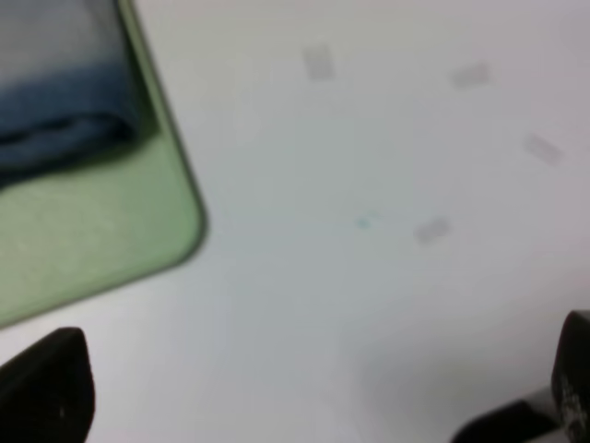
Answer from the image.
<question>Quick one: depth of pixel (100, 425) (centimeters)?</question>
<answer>I'd say 38.8 centimeters.</answer>
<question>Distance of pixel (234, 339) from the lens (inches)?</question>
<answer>I'd say 15.9 inches.</answer>
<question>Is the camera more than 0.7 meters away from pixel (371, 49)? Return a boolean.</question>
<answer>False</answer>
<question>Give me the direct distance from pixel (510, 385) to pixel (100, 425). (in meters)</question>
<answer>roughly 0.291 meters</answer>
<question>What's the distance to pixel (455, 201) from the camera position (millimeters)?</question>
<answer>431 millimeters.</answer>
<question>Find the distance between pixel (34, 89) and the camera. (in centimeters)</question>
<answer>The depth is 39.2 centimeters.</answer>
